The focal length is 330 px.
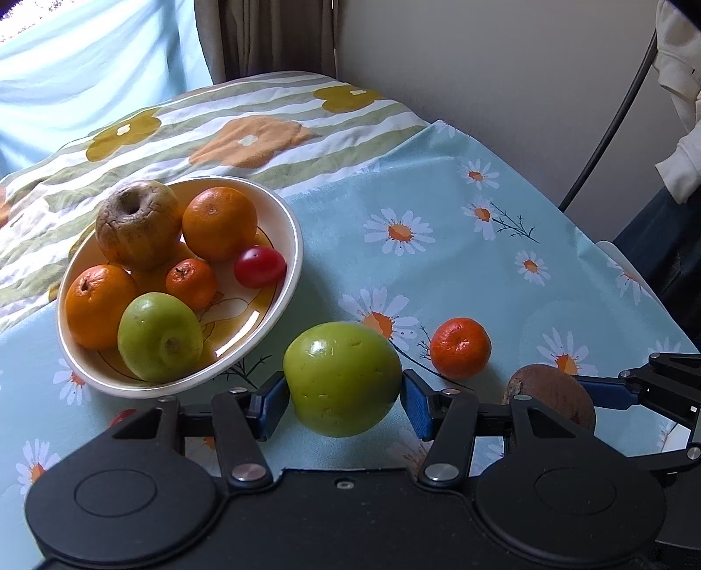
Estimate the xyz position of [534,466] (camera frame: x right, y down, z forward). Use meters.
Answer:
(0.042, 0.036, 0.057)

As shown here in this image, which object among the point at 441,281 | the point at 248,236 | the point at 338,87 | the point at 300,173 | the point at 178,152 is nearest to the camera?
the point at 248,236

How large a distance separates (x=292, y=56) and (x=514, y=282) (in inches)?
55.12

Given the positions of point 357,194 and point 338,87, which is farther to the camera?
point 338,87

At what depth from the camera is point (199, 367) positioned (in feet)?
0.591

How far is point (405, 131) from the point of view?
0.680m

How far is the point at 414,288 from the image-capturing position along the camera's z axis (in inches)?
9.60

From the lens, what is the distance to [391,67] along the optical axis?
3.056 ft

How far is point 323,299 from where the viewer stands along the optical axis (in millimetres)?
233

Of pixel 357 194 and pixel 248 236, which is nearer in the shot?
pixel 248 236

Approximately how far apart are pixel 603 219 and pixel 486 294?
64.8 cm

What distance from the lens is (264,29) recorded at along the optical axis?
0.954m

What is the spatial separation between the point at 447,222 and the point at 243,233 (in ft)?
0.600

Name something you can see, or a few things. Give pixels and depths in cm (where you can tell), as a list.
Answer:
- green apple (342, 377): 12.2 cm
- dark cable (614, 127)
- wrinkled brown apple (138, 226): 18.9 cm
- red tomato (260, 266): 21.0 cm

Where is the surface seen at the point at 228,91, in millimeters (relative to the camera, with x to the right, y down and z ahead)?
(-388, -707, 867)

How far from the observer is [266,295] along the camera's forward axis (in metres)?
0.221

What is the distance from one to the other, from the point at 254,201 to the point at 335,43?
132.0 cm

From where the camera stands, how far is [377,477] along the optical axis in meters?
0.062
